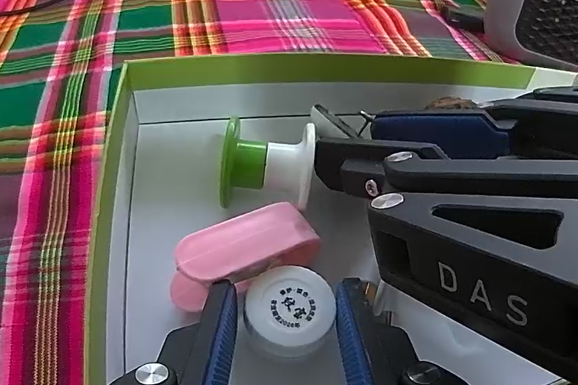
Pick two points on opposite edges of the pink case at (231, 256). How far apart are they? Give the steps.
True size ≈ 4.6 cm
Edge pixels: (170, 283), (308, 223)
Apparent size = sqrt((308 - 170)^2 + (283 - 223)^2) = 150 px
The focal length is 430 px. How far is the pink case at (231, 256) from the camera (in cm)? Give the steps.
Distance = focal length * true size / apparent size = 430 * 4.6 / 150 = 13.2 cm
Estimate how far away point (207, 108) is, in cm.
18.0
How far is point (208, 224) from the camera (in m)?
0.155
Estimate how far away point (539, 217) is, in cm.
6.4
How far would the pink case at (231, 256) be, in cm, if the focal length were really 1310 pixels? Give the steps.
Distance = focal length * true size / apparent size = 1310 * 4.6 / 150 = 40.2 cm
